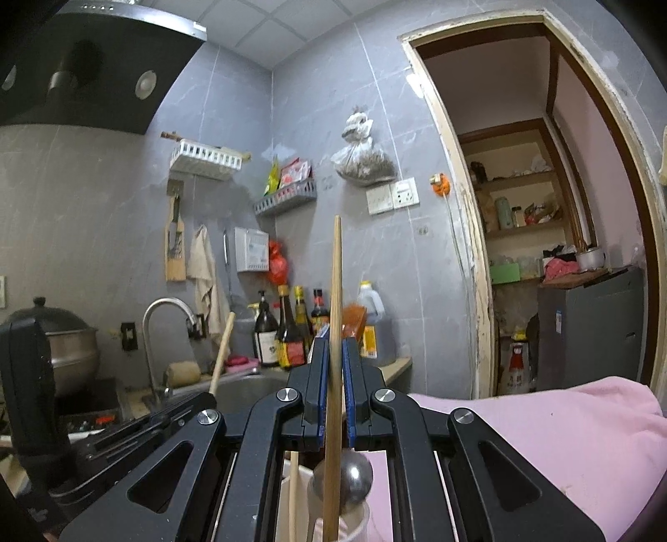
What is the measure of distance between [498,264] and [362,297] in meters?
1.444

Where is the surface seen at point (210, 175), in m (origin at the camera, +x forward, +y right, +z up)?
(0.816, -0.443, 0.379)

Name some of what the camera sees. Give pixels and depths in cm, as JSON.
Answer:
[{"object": "upright chopstick", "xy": [334, 346], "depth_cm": 11.9}]

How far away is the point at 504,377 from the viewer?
1.301 meters

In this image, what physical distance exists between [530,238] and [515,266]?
12.29 inches

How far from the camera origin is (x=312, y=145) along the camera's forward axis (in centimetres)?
96.8

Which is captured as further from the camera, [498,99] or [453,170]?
[498,99]

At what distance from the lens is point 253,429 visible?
64 mm

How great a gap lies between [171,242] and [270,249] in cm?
39.0

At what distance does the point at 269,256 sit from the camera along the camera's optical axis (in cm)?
97.1

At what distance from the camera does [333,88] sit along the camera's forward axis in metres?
0.898

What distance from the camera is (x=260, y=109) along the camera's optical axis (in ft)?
3.535

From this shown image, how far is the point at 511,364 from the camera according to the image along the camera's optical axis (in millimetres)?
1259

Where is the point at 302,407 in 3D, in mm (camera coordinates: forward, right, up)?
(80, -10, -45)

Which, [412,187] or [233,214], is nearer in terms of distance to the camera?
[412,187]

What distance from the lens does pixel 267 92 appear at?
1122mm

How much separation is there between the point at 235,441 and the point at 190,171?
3.085 feet

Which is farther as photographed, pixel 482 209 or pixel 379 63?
pixel 482 209
